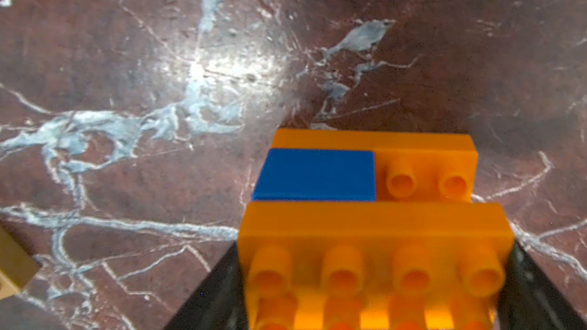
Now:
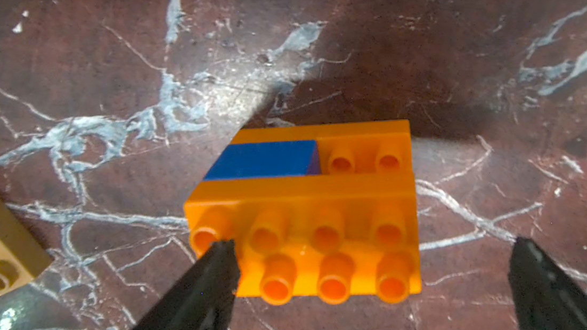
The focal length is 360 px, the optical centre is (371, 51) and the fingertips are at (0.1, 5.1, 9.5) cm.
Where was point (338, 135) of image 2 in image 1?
[398, 147]
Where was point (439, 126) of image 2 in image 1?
[501, 140]
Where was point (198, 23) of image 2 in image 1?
[240, 11]
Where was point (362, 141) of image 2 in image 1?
[426, 157]
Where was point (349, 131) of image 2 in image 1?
[410, 144]
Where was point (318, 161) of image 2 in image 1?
[377, 177]
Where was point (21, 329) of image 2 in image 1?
out of view
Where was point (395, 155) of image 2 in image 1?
[462, 176]
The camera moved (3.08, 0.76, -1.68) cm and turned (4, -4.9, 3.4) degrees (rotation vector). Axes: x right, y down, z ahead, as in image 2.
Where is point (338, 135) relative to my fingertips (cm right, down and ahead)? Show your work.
In image 1: (398, 147)
Lens distortion: small
With the camera's turn undone = (398, 147) rotated by (-4, 4.9, -3.4) degrees = (437, 173)
Parallax in x = 437 - 338 = 99 px
Pixels from centre = 437 - 371 = 66 px
Depth = (focal length * move right - pixels from centre * move ahead) / parallax = (360 * 3.08 - 66 * (-1.68)) / 99 = (1108.8 - (-110.88)) / 99 = 1219.68 / 99 = 12.3 cm
Right of the camera: about -1.1 cm
Down from the camera: about 2.7 cm
From the fingertips = (right, down, depth) - fingertips = (-1.1, 2.7, 12.3) - (0.1, 5.1, 9.5) = (-1.2, -2.4, 2.8) cm
Would the fingertips close on that exact spot? no
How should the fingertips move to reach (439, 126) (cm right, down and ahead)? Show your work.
In image 1: (501, 140)
Lens distortion: small
With the camera's turn undone = (501, 140) rotated by (-4, 4.9, -3.4) degrees = (546, 162)
Parallax in x = 546 - 439 = 107 px
Pixels from centre = 546 - 371 = 175 px
Depth = (focal length * move right - pixels from centre * move ahead) / parallax = (360 * 3.08 - 175 * (-1.68)) / 107 = (1108.8 - (-294)) / 107 = 1402.8 / 107 = 13.1 cm
Right of the camera: about 2.5 cm
Down from the camera: about 2.5 cm
From the fingertips = (right, down, depth) - fingertips = (2.5, 2.5, 13.1) - (0.1, 5.1, 9.5) = (2.4, -2.6, 3.6) cm
Would the fingertips close on that exact spot? no
